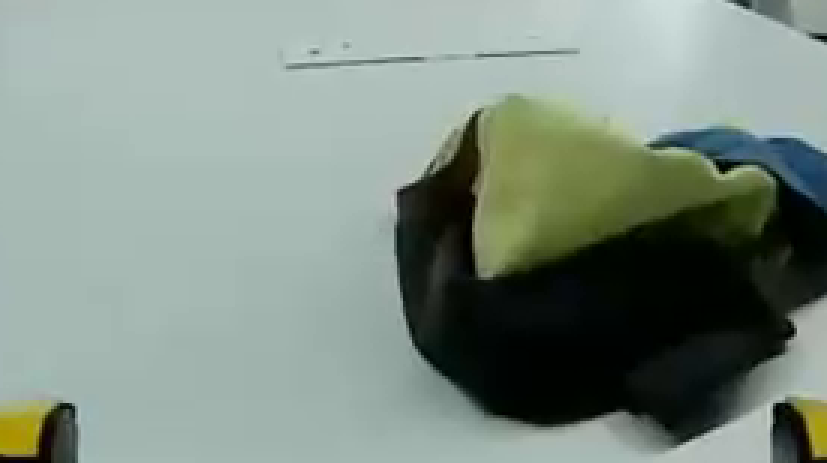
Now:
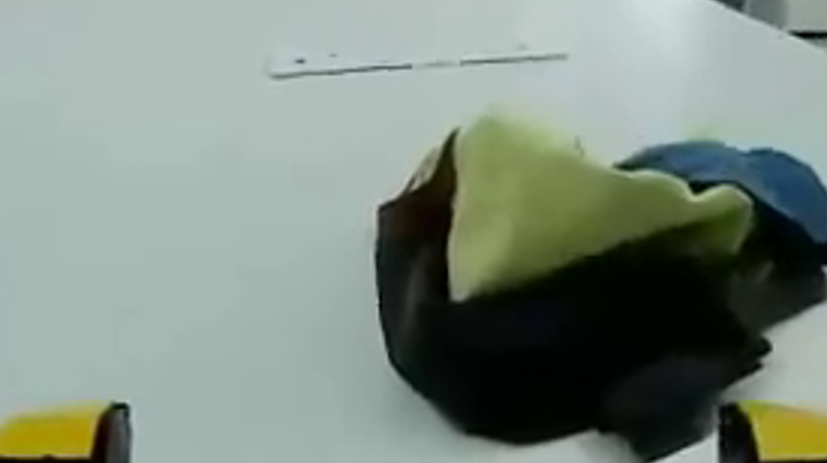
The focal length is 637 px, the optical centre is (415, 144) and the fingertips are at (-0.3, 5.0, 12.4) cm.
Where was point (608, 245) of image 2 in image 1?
[636, 223]
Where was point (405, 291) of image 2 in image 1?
[429, 272]
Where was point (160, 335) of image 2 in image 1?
[169, 322]
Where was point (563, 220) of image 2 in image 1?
[590, 199]
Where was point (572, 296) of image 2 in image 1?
[598, 276]
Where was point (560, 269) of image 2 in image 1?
[587, 247]
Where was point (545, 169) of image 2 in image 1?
[573, 148]
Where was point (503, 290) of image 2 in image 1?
[530, 268]
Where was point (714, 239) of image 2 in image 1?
[737, 220]
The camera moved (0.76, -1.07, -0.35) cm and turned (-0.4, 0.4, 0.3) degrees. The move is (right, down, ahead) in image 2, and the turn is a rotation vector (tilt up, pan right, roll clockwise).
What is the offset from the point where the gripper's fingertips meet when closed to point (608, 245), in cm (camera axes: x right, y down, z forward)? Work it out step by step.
Match in image 1: (636, 223)
Lens distortion: small
Corrected for the turn = (636, 223) rotated by (0.4, -0.4, -0.3) degrees = (631, 217)
Shift in y = 217 - 245 = -28 px
Pixels from centre = 217 - 144 = 73 px
Depth = (focal length * move down - pixels from centre * move ahead) / shift = (637 * (-1.07) - 73 * (-0.35)) / (-28) = (-681.59 - (-25.55)) / (-28) = -656.04 / (-28) = 23.4 cm
Right of the camera: about 7.4 cm
Down from the camera: about 3.8 cm
From the fingertips = (right, down, depth) - fingertips = (7.4, 3.8, 23.4) - (-0.3, 5.0, 12.4) = (7.7, -1.2, 11.0) cm
Between the fingers? no
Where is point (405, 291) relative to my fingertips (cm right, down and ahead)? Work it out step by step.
Match in image 1: (429, 272)
Lens distortion: small
Corrected for the turn = (429, 272) rotated by (0.4, -0.4, -0.3) degrees = (425, 267)
Shift in y = 267 - 291 = -24 px
Pixels from centre = 267 - 144 = 123 px
Depth = (focal length * move down - pixels from centre * move ahead) / shift = (637 * (-1.07) - 123 * (-0.35)) / (-24) = (-681.59 - (-43.05)) / (-24) = -638.54 / (-24) = 26.6 cm
Right of the camera = (x - centre x) * depth / focal length = (405 - 415) * 26.6 / 637 = -0.4 cm
Down from the camera = (y - centre y) * depth / focal length = (291 - 144) * 26.6 / 637 = 6.1 cm
From the fingertips = (right, down, depth) - fingertips = (-0.4, 6.1, 26.6) - (-0.3, 5.0, 12.4) = (-0.1, 1.1, 14.2) cm
Between the fingers? no
